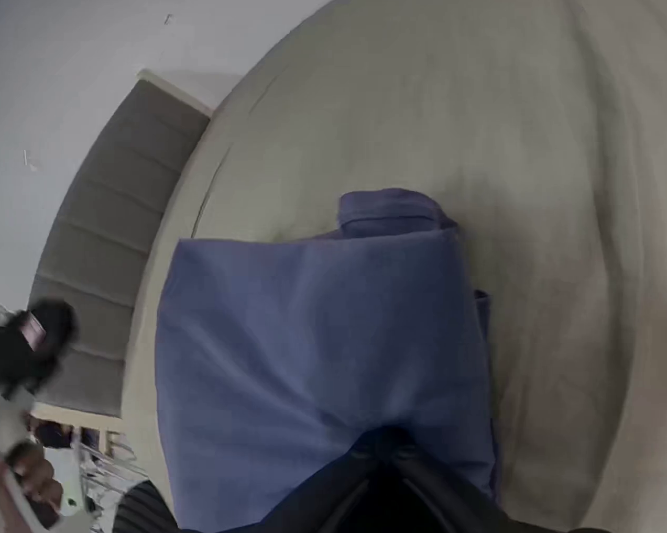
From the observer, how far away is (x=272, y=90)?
460mm

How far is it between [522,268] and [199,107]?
52.33 inches

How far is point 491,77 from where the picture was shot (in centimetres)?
13.7

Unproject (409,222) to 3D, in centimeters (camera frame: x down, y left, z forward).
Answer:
(-1.7, -2.8, 10.9)

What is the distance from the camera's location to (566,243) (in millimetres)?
83

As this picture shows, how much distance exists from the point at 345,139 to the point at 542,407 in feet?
0.677

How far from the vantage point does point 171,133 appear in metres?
0.951

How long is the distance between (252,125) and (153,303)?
0.367 metres

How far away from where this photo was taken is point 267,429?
4.62 inches

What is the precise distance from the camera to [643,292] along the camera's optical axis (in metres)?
0.058

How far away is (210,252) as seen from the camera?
15.7cm

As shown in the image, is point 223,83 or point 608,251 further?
point 223,83

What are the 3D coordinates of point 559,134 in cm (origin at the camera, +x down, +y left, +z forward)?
(-6.3, -9.5, 9.8)

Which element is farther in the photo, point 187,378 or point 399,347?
point 187,378

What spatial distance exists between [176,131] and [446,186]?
1162 millimetres

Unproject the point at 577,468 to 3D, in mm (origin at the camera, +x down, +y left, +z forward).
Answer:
(60, -72, 53)

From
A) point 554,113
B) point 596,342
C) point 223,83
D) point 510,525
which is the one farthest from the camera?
point 223,83

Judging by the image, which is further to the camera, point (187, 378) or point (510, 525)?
point (187, 378)

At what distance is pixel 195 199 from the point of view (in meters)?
0.512

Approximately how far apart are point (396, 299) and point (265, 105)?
1.489 ft

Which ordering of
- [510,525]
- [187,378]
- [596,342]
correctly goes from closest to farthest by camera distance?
[510,525] < [596,342] < [187,378]

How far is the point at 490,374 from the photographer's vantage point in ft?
0.284

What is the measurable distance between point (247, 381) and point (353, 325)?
6.3 centimetres
